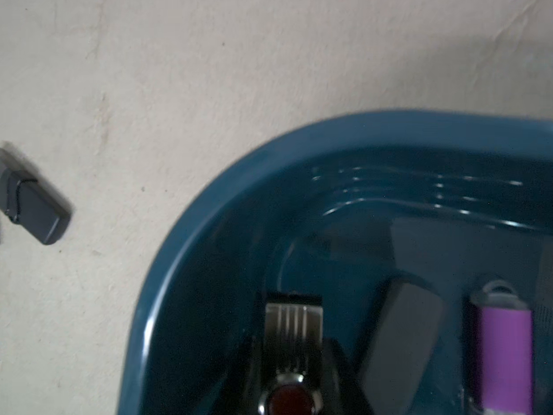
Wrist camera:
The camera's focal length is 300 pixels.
### What's the as-the-crow-flies distance from the dark red usb flash drive at (x=292, y=325) to the grey drive at (x=400, y=339)? In centimetres, please.
4.3 centimetres

### The dark red usb flash drive at (x=292, y=325) is less than 20 centimetres from camera, true? (Y/N)
Y

### Estimate depth: the grey drive at (x=400, y=339). In centimetres, please.
10.5 centimetres

### Pixel (x=88, y=331) and pixel (x=439, y=57): which of them is farther from the lens?
pixel (x=88, y=331)

